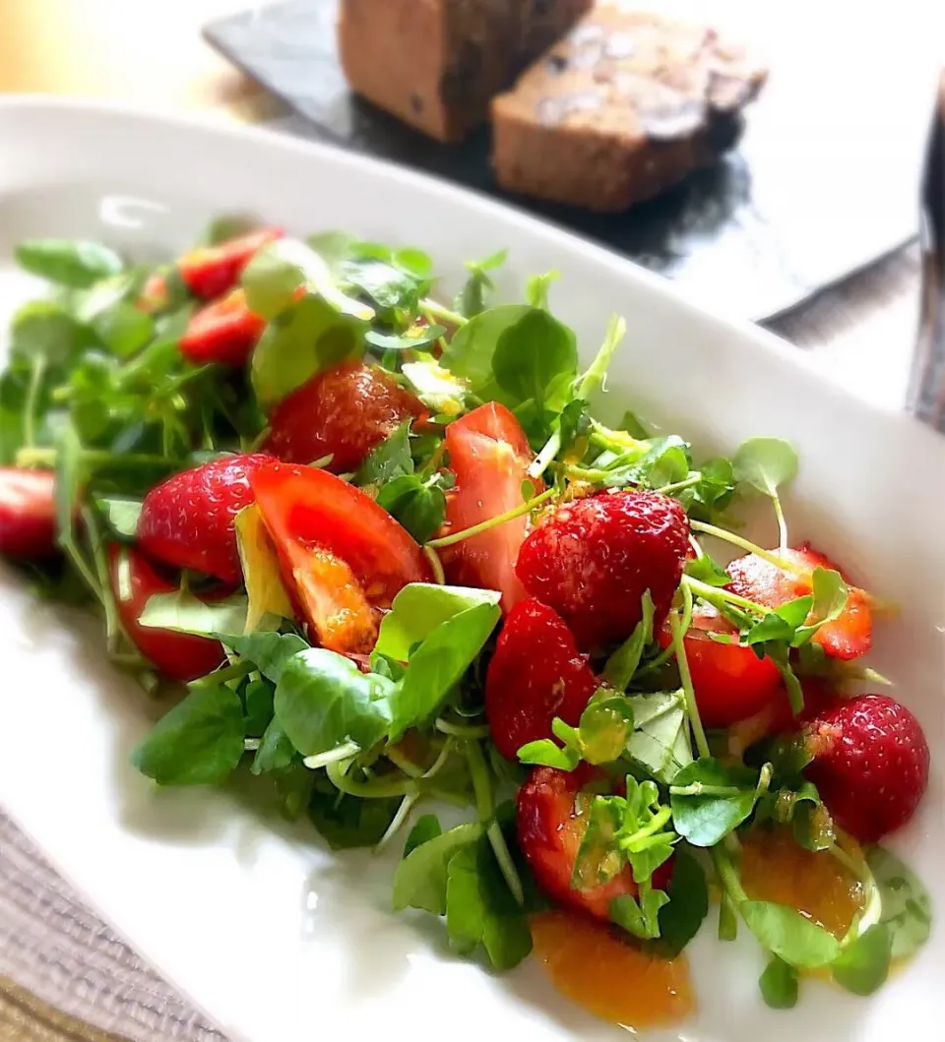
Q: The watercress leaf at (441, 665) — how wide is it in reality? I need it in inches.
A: 0.7 in.
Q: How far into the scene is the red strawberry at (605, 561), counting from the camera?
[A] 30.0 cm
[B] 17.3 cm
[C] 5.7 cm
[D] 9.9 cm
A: [A]
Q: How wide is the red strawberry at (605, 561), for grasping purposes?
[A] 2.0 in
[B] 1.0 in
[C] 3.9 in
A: [B]
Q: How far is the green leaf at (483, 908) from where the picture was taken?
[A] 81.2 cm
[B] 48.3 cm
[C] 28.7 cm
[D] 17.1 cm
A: [C]
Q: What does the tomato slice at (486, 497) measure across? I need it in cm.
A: 1.8 cm.
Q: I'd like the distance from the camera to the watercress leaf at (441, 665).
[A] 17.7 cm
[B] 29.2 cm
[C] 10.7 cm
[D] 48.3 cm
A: [B]
